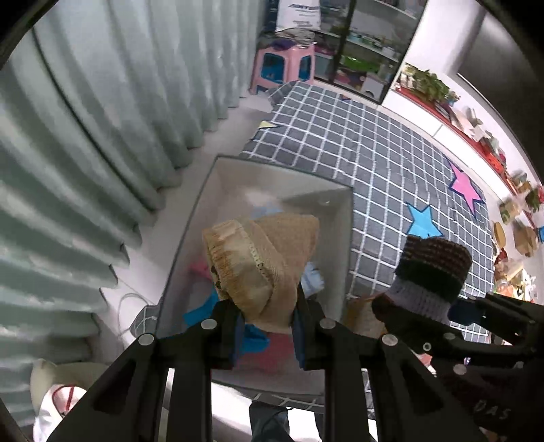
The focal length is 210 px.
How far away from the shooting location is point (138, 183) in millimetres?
714

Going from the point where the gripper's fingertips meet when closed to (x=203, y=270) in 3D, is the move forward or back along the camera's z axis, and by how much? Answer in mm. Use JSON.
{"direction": "forward", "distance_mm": 139}

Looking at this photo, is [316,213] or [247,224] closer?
[247,224]

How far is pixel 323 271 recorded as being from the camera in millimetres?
322

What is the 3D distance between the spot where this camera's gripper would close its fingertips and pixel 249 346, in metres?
0.121

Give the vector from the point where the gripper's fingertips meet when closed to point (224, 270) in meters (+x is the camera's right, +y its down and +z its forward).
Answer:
(-0.019, -0.017, -0.040)

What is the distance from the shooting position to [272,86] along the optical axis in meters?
1.189

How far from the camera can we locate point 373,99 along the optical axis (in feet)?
4.290

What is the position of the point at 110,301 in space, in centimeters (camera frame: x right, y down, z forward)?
(-75.0, 33.5, 75.3)

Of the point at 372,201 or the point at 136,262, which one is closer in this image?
the point at 372,201

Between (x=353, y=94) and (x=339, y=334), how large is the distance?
189.0cm

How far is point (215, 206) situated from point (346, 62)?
167.5 centimetres

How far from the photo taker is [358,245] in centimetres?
34.6

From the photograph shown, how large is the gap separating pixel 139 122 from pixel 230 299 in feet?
2.491

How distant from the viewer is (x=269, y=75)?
46.42 inches

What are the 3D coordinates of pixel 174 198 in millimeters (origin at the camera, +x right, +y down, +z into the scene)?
(-460, -169, 962)

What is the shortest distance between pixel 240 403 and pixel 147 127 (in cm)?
115.1

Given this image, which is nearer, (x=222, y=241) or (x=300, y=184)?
(x=222, y=241)

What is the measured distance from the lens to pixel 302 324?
3.15 inches

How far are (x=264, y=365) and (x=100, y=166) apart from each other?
2.308 ft

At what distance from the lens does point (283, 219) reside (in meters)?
0.117

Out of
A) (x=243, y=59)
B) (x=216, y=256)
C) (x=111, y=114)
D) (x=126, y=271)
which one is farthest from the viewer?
(x=243, y=59)

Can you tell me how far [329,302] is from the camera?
26.3cm

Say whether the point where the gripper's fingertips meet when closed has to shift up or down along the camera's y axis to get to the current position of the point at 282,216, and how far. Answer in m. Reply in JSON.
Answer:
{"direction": "up", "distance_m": 0.044}

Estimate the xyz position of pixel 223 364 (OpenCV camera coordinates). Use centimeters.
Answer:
(-1.6, 5.0, 6.6)

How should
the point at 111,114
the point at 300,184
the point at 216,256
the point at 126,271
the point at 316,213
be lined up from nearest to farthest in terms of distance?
the point at 216,256 → the point at 300,184 → the point at 316,213 → the point at 111,114 → the point at 126,271

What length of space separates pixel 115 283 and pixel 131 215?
1.121 feet
